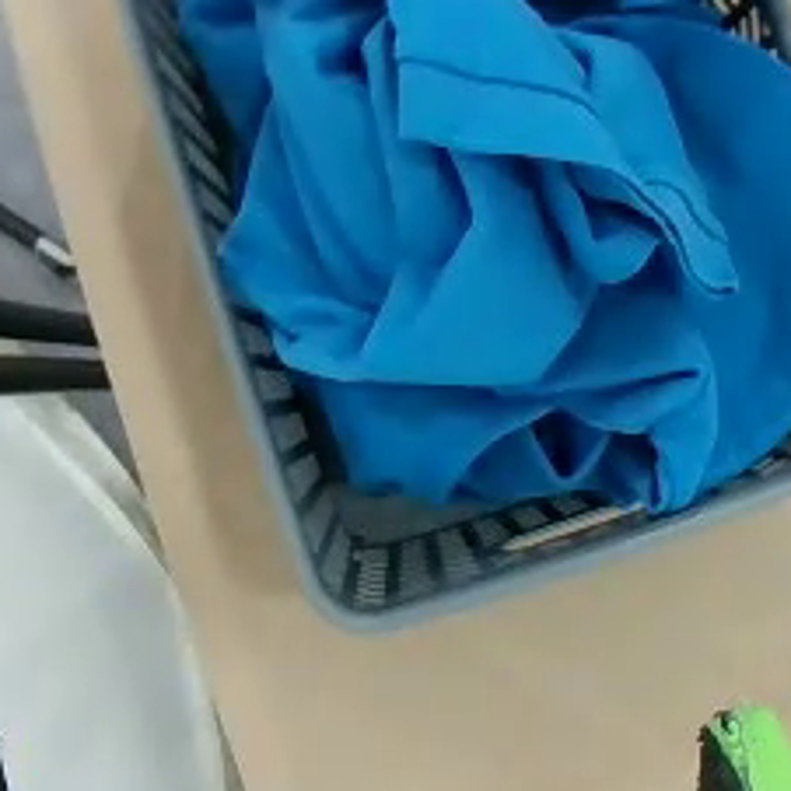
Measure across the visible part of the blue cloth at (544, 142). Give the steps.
Real size ≈ 19.8 cm
Edge pixels: (231, 282), (755, 48)
Size in the image = √((755 − 231)² + (282 − 48)²) = 574 px
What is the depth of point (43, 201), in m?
1.429
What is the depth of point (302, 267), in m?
0.421
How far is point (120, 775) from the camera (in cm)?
103.8
